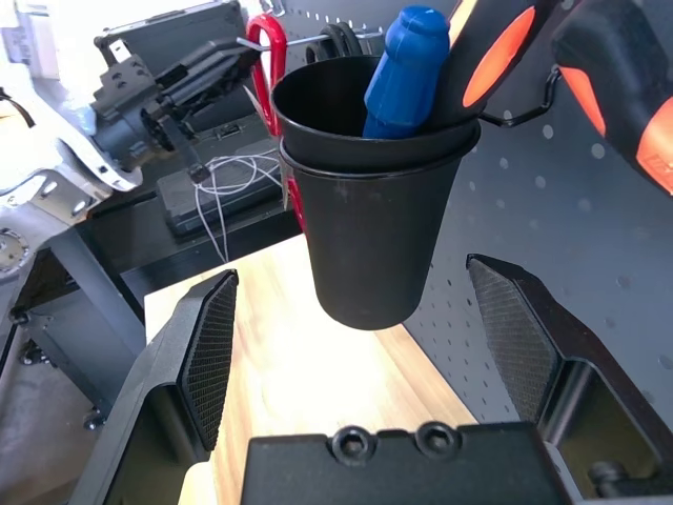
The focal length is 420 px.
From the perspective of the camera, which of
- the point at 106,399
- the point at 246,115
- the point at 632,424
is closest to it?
the point at 632,424

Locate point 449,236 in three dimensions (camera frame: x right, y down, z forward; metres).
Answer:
(0.091, -0.012, 0.316)

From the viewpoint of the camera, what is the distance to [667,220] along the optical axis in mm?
159

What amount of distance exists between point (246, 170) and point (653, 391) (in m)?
0.886

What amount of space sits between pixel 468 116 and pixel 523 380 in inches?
4.06

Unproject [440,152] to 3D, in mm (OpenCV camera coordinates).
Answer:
(43, -39, 162)

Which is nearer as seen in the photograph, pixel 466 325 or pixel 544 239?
pixel 544 239

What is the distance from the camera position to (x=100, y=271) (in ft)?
2.279

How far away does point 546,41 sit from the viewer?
179mm

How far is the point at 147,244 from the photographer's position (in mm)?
862

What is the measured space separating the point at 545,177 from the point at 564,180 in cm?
1.1

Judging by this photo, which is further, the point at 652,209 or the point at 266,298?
the point at 266,298

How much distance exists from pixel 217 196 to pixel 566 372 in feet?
2.838

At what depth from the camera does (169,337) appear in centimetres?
9.2

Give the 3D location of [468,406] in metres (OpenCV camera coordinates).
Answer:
(0.128, 0.144, 0.383)

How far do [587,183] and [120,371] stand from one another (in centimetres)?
99.4

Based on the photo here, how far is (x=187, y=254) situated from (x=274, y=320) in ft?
1.372

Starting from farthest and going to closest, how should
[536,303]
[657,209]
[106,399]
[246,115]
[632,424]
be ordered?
[246,115] > [106,399] > [657,209] > [536,303] > [632,424]

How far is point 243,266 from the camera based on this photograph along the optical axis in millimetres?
574

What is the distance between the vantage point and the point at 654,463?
63 mm

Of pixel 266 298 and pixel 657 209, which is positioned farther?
pixel 266 298

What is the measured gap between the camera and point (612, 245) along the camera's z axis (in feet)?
0.605

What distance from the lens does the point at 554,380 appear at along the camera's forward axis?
0.082 meters
